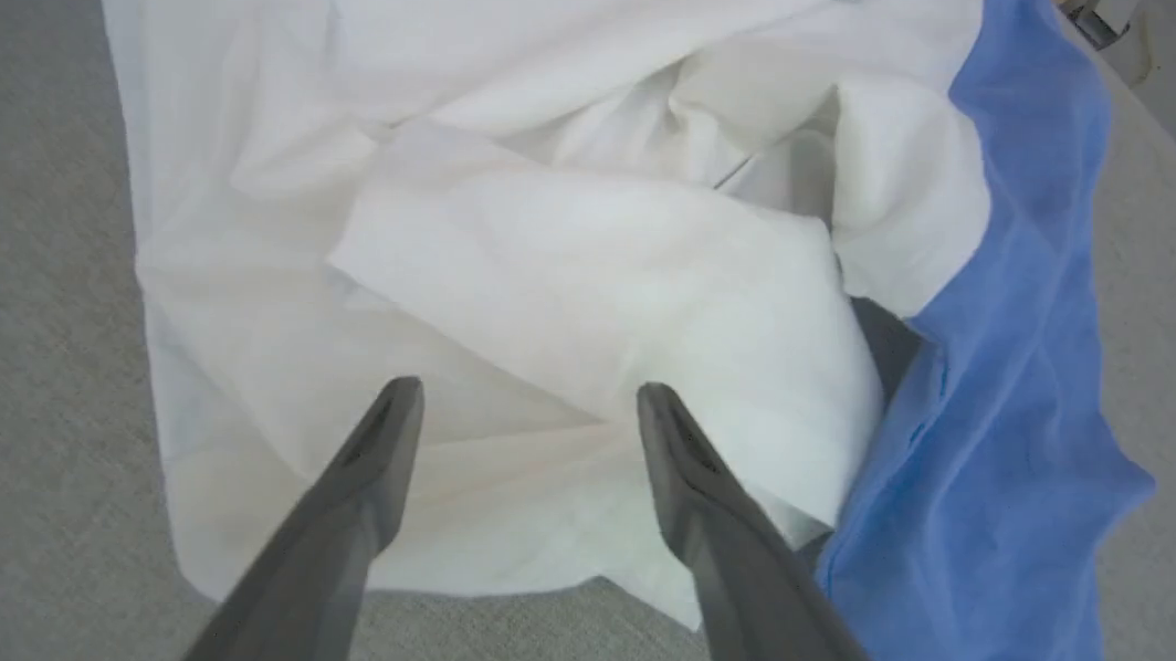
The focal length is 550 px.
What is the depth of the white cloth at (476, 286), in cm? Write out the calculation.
Actual size ~ 17.6 cm
Endpoints: (143, 286), (940, 286)
Size in pixels = 940 - 143 = 797 px
Distance = focal length * actual size / size in pixels = 550 * 17.6 / 797 = 12.1 cm
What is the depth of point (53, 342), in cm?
13.6
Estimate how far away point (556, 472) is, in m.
0.121
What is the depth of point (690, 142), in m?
0.136
